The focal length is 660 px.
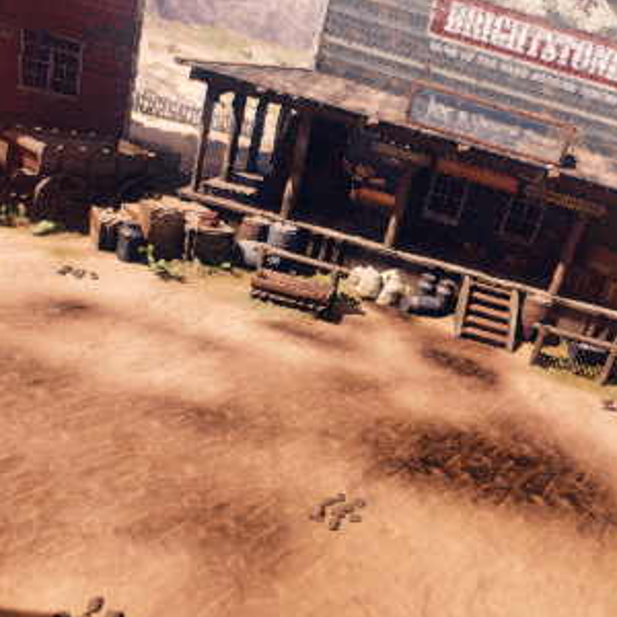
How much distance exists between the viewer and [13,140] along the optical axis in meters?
14.6

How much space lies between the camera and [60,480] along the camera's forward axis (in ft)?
23.0

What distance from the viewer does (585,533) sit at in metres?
7.72

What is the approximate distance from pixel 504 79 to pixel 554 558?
11803 millimetres

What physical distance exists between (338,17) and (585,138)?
6495mm

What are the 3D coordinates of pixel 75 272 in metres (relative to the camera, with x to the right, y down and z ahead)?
(-3.94, -0.59, 12.33)

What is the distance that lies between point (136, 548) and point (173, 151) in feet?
54.0

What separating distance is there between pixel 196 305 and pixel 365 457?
499 cm

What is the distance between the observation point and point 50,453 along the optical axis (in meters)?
7.39

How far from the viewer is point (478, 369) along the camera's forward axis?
12202 mm

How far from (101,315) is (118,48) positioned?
35.5 feet

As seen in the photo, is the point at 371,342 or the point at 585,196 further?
the point at 585,196

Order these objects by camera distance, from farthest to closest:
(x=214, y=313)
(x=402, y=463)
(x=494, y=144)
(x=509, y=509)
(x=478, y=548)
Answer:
(x=494, y=144)
(x=214, y=313)
(x=402, y=463)
(x=509, y=509)
(x=478, y=548)

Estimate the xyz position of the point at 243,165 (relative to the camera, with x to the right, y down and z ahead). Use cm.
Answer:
(-236, -569, 2760)

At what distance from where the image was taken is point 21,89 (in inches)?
738

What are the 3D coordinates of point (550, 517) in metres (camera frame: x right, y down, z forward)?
(3.10, 2.67, 7.91)

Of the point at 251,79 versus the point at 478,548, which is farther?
the point at 251,79

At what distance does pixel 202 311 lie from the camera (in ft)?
39.2

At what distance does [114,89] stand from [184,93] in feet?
63.4

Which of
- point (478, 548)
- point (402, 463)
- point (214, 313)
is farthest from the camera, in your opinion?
point (214, 313)

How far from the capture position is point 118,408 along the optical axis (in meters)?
8.46

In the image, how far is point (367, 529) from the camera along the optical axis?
23.2ft

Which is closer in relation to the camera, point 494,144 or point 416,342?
point 416,342
